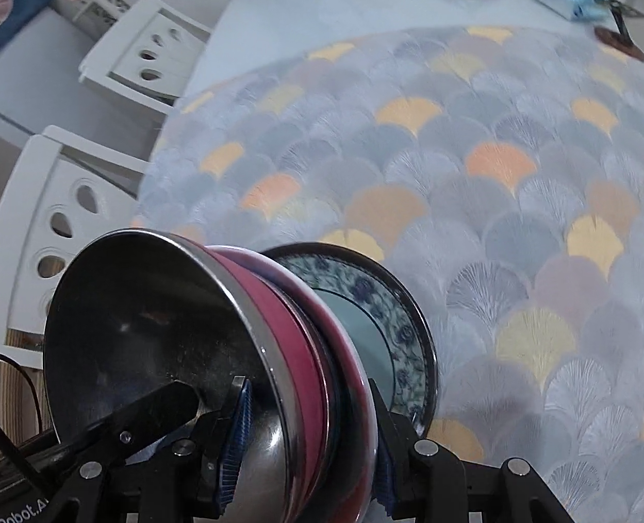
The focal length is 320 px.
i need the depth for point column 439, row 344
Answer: 18.4 cm
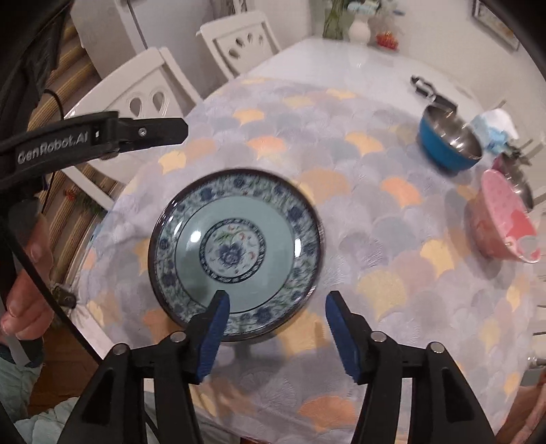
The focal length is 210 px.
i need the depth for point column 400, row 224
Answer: 21.3 cm
